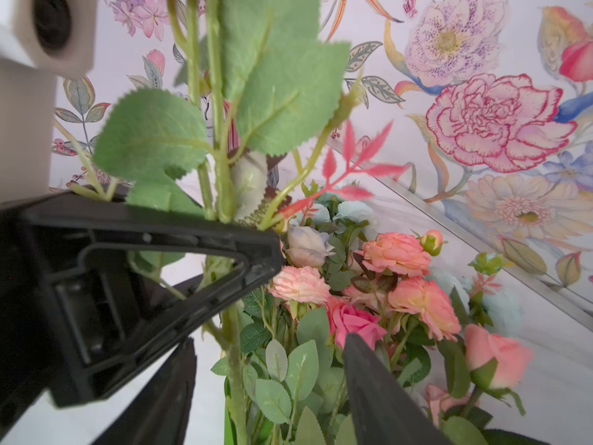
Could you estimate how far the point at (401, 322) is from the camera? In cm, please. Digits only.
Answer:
28.7
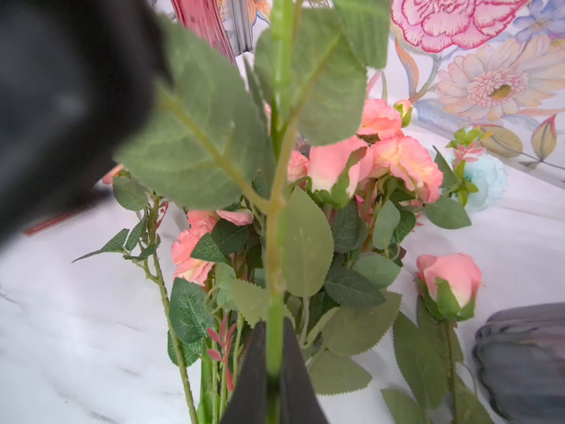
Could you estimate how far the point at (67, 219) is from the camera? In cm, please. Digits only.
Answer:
32.7
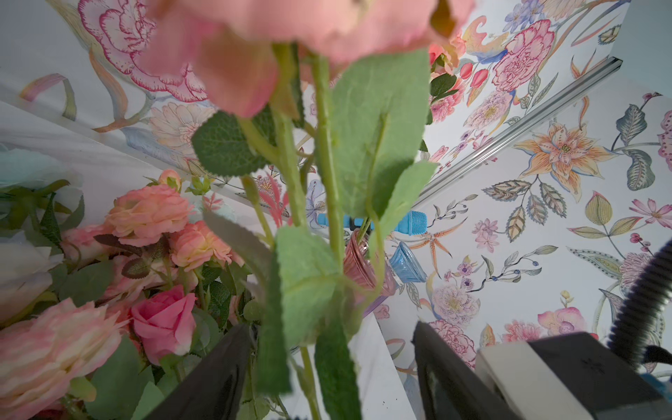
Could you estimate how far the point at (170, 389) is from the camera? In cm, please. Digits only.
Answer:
20.2
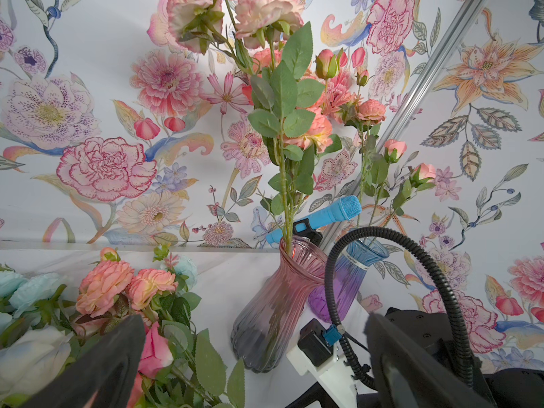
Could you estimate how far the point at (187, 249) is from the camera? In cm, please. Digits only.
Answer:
59.5
